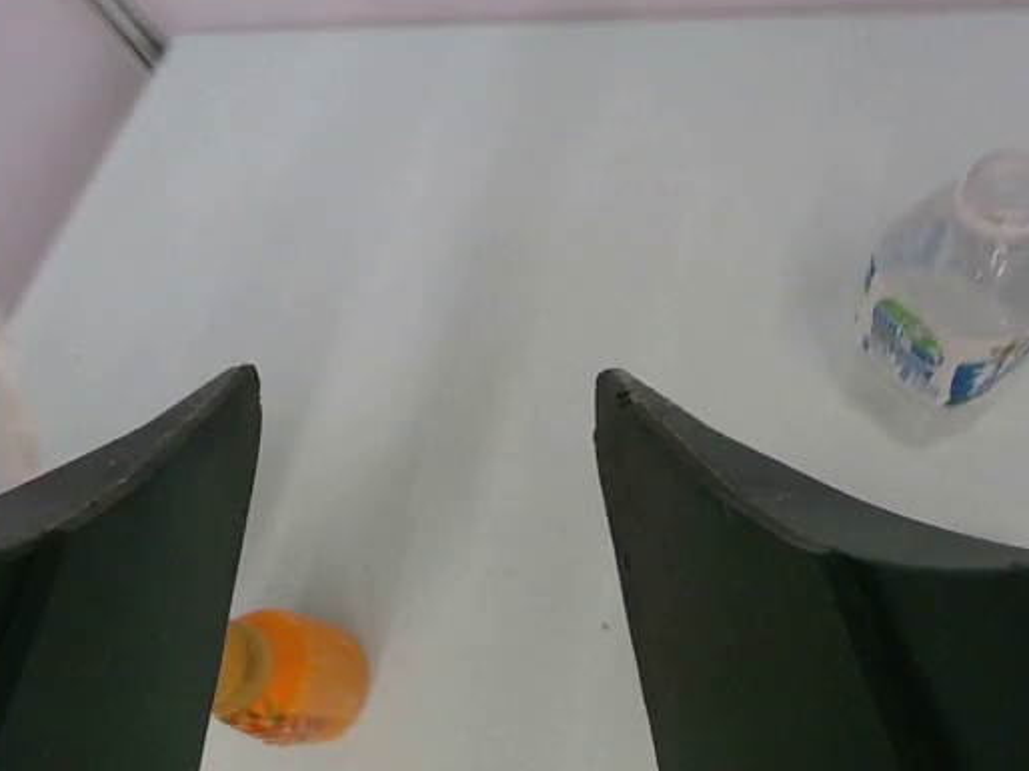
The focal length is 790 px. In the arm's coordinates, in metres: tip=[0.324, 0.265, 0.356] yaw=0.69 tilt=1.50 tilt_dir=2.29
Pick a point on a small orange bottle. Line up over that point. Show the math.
Small orange bottle: at (295, 673)
Where the gripper would land: (664, 666)
Gap right in the image ≈ -0.168 m
Gap up in the image ≈ -0.006 m
Image right, in the arm's axes = (cos(yaw), sin(yaw)) = (cos(0.69), sin(0.69)) = (0.771, 0.637)
Image up, in the arm's axes = (-sin(yaw), cos(yaw)) = (-0.637, 0.771)
Move = gap right · image right + gap up · image up = -0.168 · (0.771, 0.637) + (-0.006) · (-0.637, 0.771) = (-0.126, -0.112) m
New position = tip + move = (0.324, 0.265) + (-0.126, -0.112) = (0.198, 0.153) m
Length of the move = √((-0.126)² + (-0.112)²) = 0.169 m
Lined up already (within 0.02 m)? 0.169 ≥ 0.02, so no
